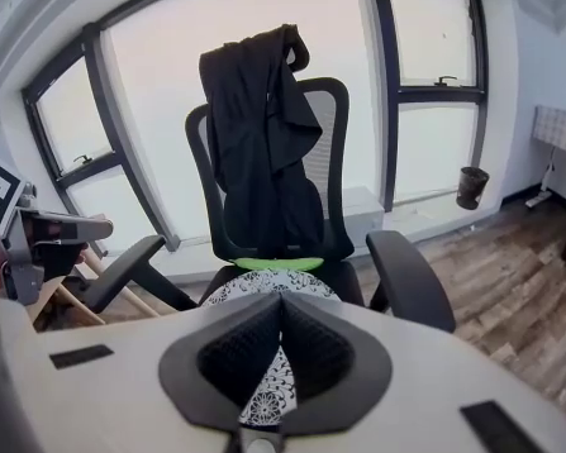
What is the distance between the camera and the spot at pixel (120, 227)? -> 54.3 in.
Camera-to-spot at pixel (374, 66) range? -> 31.3 in.
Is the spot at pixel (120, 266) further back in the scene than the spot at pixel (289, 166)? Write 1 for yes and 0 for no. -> 0
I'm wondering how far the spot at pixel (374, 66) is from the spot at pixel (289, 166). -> 36.4 in.
